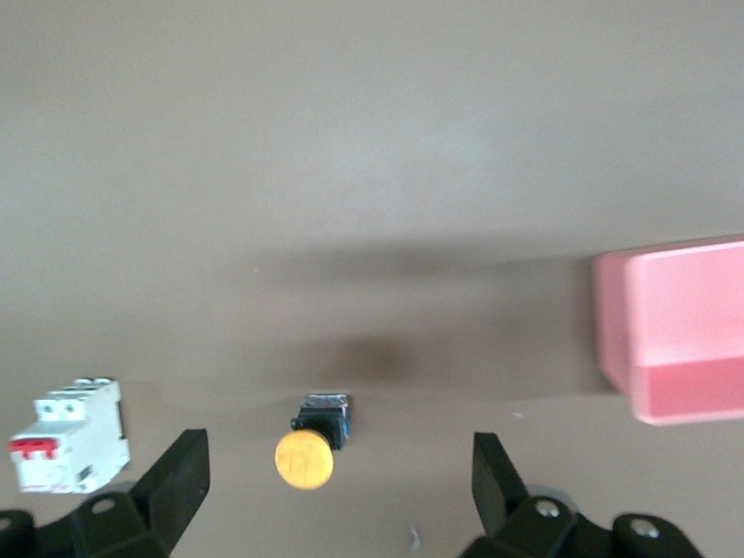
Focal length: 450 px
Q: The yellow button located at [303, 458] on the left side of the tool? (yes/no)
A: Yes.
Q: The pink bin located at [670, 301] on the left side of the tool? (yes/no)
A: No.
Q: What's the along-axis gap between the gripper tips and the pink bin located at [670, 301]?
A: Approx. 17 cm.
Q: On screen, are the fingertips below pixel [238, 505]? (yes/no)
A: No.
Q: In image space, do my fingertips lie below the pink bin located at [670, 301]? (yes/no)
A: Yes.
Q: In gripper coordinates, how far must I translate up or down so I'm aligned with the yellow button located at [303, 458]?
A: Down: 7 cm.
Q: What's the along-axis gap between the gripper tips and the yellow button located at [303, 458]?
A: Approx. 11 cm.
